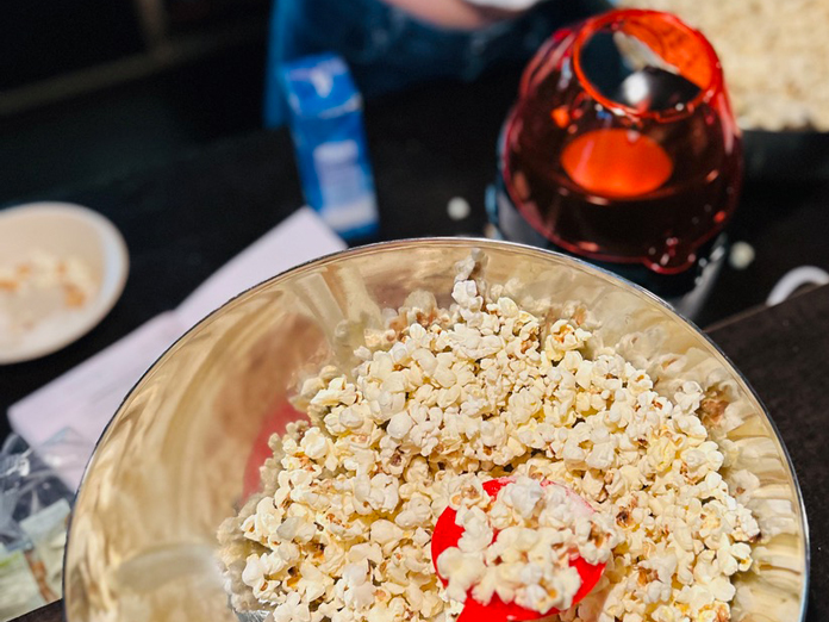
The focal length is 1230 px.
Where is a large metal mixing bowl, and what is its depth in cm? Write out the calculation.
Pixel: (194, 486)
Edges: (70, 610), (786, 455)
Size in pixels = sqrt((786 - 70)**2 + (610 - 455)**2) = 733 px
Physical size ~ 36.3 cm
Depth = focal length * physical size / size in pixels = 1230 * 36.3 / 733 = 60.9 cm
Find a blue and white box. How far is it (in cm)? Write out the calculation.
Pixel: (331, 143)
Edges: (309, 56), (354, 238)
Size in pixels = sqrt((354 - 309)**2 + (238 - 56)**2) = 187 px
Physical size ~ 13.5 cm
Depth = focal length * physical size / size in pixels = 1230 * 13.5 / 187 = 88.8 cm
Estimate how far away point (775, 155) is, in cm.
88.0
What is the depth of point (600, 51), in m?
0.771
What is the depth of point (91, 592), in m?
0.580
